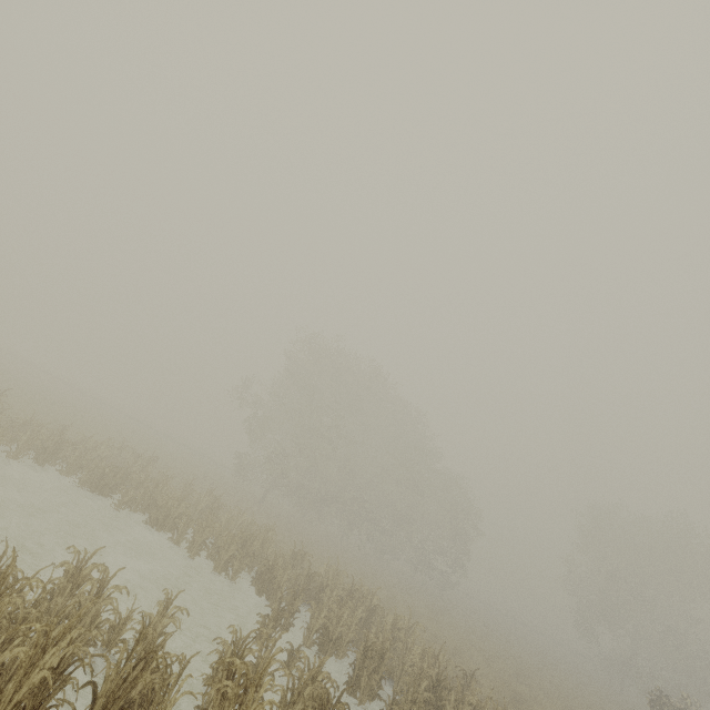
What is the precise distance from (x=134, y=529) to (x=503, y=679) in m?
20.3

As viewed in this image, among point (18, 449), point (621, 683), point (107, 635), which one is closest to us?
point (107, 635)

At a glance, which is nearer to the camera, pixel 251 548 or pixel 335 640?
pixel 335 640

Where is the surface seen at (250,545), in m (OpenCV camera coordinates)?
(-4.57, 8.29, 15.47)

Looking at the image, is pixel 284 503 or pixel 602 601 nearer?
pixel 602 601

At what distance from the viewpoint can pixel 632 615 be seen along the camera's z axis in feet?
107

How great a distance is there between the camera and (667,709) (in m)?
15.2

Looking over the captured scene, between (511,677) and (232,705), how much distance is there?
75.9 feet

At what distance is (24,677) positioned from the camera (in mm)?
4227

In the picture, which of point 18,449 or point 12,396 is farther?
point 12,396

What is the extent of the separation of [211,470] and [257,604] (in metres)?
28.1

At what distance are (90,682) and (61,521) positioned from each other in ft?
35.3

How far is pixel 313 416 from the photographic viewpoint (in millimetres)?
29875

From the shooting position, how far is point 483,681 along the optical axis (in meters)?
16.3

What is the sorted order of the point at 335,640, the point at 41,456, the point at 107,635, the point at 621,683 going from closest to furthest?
the point at 107,635 < the point at 335,640 < the point at 41,456 < the point at 621,683

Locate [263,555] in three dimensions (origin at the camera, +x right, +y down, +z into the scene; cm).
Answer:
(-424, 928, 1645)

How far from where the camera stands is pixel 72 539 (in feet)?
39.1

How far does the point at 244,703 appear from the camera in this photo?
518 cm
